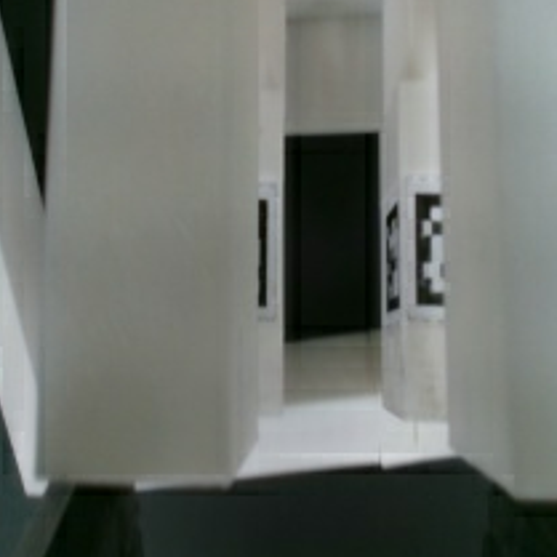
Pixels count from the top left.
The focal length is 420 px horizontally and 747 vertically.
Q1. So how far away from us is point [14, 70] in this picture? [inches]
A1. 7.3 in.

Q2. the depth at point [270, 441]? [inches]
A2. 7.1 in.

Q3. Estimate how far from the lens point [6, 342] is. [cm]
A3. It's roughly 18.1 cm from the lens.

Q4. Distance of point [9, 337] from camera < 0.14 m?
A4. no

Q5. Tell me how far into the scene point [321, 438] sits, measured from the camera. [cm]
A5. Its depth is about 17.8 cm.

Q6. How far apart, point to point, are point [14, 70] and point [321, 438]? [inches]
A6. Roughly 6.3 in.

